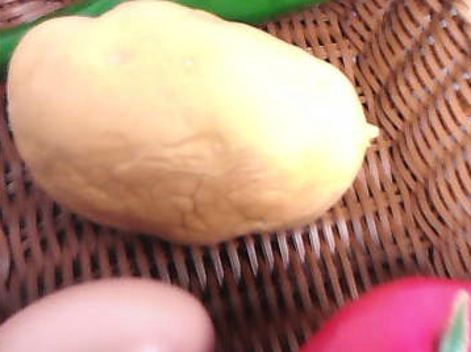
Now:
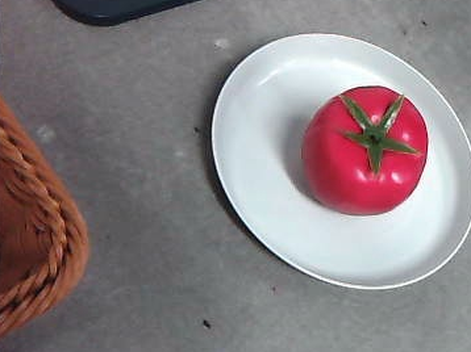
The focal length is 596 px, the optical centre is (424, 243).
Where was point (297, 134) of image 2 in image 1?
out of view
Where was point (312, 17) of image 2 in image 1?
out of view
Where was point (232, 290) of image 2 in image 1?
out of view
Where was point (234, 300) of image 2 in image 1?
out of view
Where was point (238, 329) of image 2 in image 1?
out of view
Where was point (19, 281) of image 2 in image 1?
out of view
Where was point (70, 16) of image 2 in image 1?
out of view
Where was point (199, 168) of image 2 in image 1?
out of view
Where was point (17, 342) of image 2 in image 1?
out of view
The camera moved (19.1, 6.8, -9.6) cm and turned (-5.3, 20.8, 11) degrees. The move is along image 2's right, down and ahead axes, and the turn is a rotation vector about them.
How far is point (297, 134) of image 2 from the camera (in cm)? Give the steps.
Same point in image 1: out of view, so can't triangulate
Estimated depth ≈ 40.0 cm
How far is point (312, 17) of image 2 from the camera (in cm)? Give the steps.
Same point in image 1: out of view, so can't triangulate
Estimated depth ≈ 44.2 cm
